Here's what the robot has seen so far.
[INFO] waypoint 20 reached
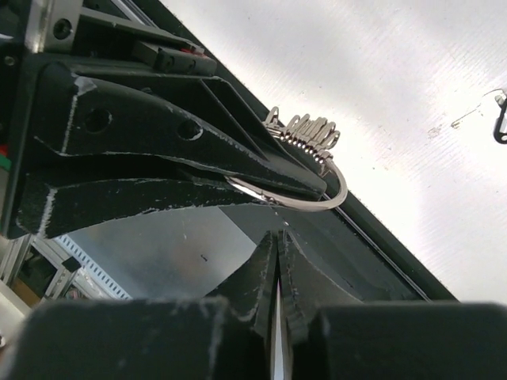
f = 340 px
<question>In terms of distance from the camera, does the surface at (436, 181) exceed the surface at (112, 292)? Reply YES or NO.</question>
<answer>NO</answer>
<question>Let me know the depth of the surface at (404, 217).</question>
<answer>The z-distance from the camera to the surface at (404, 217) is 391 mm.</answer>
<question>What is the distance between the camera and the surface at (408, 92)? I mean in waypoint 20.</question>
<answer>In camera coordinates, the surface at (408, 92) has a depth of 337 mm.</answer>
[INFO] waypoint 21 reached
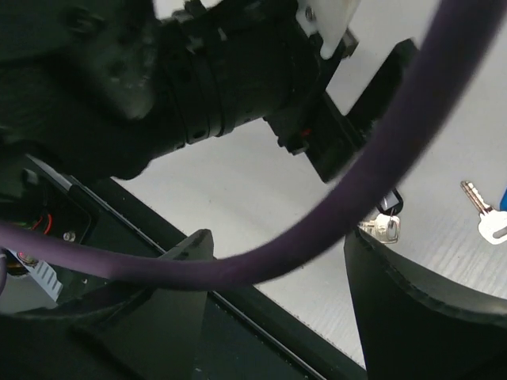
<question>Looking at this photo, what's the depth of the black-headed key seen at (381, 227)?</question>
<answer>The z-distance from the camera to the black-headed key seen at (381, 227) is 282 mm.</answer>
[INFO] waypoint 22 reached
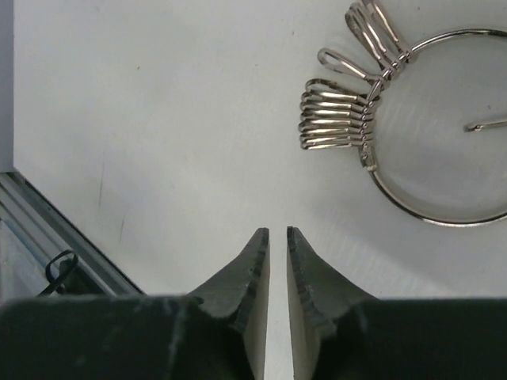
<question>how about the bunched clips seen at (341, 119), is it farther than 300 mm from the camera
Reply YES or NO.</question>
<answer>NO</answer>
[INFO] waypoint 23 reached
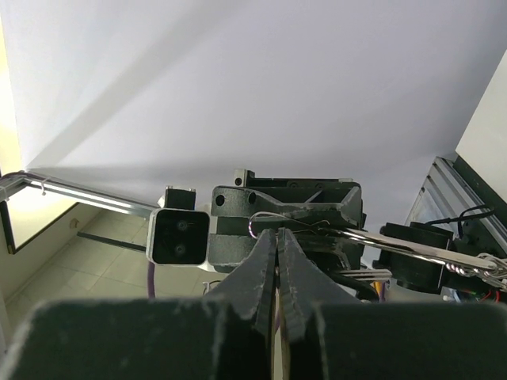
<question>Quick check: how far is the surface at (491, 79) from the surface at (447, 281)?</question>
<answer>The actual distance between the surface at (491, 79) and the surface at (447, 281) is close to 354 mm.</answer>
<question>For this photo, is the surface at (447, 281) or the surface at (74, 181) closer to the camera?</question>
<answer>The surface at (447, 281) and the surface at (74, 181) differ in depth, and the closer of them is the surface at (447, 281).</answer>
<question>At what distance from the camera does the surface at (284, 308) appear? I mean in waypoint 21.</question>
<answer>The surface at (284, 308) is at a depth of 307 mm.</answer>
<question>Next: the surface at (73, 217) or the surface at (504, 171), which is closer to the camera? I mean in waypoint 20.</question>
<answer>Of the surface at (73, 217) and the surface at (504, 171), nearest the camera position is the surface at (73, 217).</answer>
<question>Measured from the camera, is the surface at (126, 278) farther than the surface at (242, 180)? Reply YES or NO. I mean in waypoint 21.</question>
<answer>NO</answer>
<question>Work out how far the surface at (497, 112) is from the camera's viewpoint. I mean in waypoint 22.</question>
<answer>The z-distance from the camera to the surface at (497, 112) is 129 mm.</answer>
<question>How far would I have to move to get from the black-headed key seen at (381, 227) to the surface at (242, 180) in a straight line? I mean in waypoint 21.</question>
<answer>Taking depth into account, the black-headed key seen at (381, 227) and the surface at (242, 180) are 139 mm apart.</answer>
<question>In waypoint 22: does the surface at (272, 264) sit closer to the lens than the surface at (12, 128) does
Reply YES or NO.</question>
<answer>YES</answer>
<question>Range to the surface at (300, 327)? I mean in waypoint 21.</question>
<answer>Along the camera's viewing axis, the surface at (300, 327) is 301 mm out.</answer>
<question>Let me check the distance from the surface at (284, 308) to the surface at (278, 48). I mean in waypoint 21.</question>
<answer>The Euclidean distance from the surface at (284, 308) to the surface at (278, 48) measures 230 mm.</answer>
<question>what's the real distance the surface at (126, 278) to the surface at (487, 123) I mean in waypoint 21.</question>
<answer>The segment joining the surface at (126, 278) and the surface at (487, 123) has a length of 286 mm.</answer>
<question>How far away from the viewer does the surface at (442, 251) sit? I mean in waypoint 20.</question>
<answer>Relative to the camera, the surface at (442, 251) sits at a depth of 386 mm.</answer>
